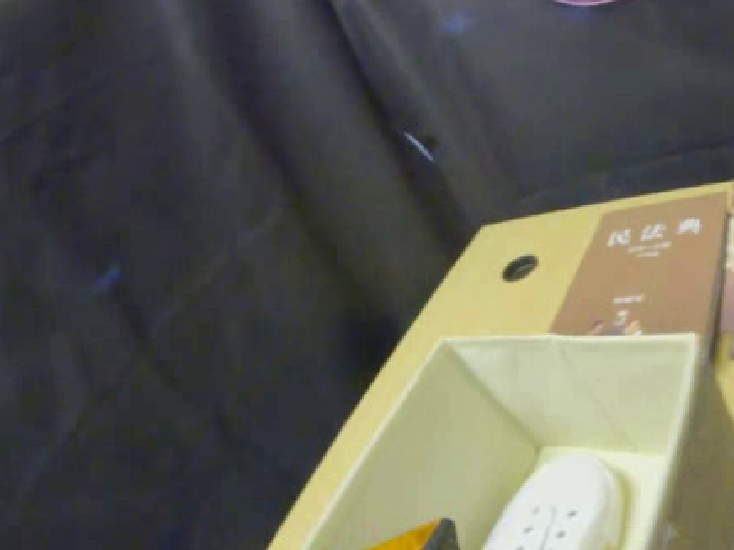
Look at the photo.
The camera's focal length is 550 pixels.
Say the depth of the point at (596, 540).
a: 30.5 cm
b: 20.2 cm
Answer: a
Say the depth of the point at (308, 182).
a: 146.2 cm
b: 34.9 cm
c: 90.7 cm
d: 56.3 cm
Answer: c
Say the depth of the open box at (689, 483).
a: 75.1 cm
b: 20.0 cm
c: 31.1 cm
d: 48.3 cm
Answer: b
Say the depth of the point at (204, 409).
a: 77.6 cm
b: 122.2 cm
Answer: a
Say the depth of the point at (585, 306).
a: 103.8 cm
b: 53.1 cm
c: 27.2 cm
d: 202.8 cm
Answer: b
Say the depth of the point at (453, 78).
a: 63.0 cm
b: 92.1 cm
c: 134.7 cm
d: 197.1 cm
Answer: b
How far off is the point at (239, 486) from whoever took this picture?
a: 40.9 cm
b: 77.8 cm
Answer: b
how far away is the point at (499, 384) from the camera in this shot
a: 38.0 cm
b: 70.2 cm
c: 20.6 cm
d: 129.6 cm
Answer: a
